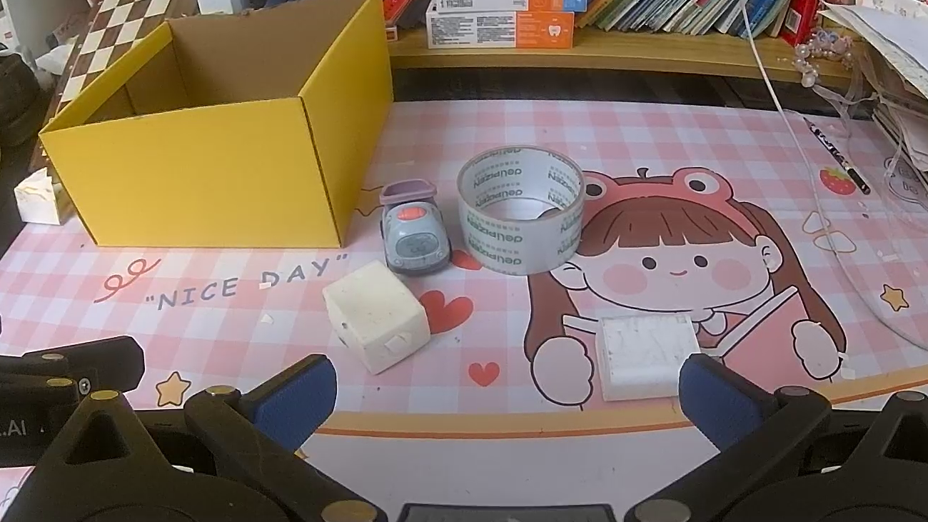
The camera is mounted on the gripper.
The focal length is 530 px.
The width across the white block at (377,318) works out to 5 cm.
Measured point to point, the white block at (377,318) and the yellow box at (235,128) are 14 cm apart.
